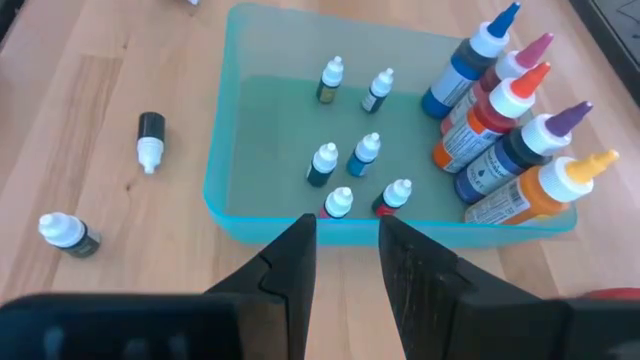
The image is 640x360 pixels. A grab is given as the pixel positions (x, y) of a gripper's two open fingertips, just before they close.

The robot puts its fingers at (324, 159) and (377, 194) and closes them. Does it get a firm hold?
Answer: No

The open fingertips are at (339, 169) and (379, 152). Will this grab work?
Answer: Yes

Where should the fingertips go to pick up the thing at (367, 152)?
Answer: [[340, 148], [380, 173]]

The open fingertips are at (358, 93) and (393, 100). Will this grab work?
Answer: Yes

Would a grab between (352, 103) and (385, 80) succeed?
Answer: No

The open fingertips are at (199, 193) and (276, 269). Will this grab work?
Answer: No

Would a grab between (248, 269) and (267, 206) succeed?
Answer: Yes

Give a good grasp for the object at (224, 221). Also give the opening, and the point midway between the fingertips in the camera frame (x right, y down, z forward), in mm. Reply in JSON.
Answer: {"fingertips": [[234, 255], [246, 212]], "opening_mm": 28, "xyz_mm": [-48, 33, 200]}

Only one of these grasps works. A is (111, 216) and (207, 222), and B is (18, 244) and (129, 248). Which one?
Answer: B

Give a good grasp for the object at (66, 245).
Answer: [[49, 268], [105, 215]]

